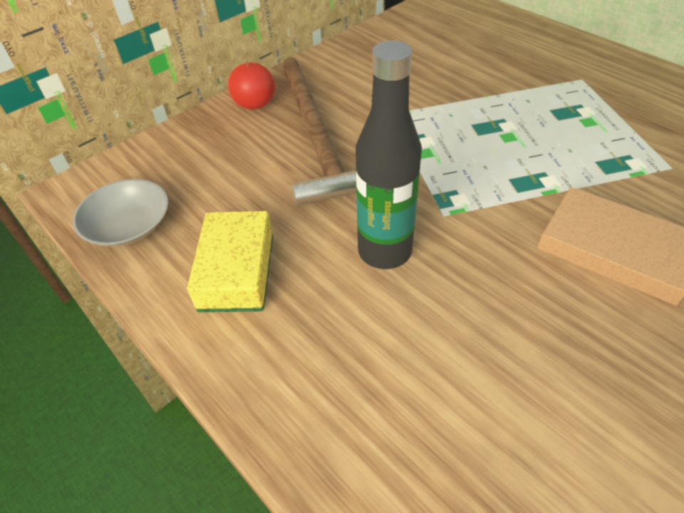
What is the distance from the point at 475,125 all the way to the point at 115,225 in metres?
0.478

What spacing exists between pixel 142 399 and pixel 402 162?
4.141 ft

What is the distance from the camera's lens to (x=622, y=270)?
1.741 feet

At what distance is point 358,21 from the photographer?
1.168 metres

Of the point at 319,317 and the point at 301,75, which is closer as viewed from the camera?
the point at 319,317

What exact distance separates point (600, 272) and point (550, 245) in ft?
0.184

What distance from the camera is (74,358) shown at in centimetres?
155.4

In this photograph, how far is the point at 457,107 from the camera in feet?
2.463

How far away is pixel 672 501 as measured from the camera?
0.407 metres

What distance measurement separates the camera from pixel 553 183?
2.107ft

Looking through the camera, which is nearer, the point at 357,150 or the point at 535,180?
the point at 357,150

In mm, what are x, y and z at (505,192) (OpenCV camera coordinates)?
(195, -76, 635)

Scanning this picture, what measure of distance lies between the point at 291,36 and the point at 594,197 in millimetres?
712

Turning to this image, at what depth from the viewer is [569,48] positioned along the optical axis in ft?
2.773

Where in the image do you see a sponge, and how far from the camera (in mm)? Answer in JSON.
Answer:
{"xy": [231, 262], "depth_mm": 528}

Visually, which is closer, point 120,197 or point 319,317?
point 319,317

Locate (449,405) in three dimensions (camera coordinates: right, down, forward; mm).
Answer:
(94, 130, 464)

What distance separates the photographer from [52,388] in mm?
1494
